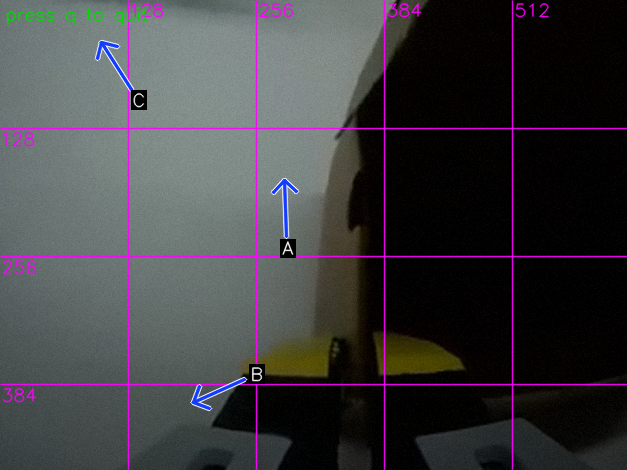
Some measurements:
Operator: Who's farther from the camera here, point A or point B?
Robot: Point A is more distant.
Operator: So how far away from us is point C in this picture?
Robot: About 12.4 in from the camera.
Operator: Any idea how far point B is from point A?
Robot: Looks like 6.2 in.
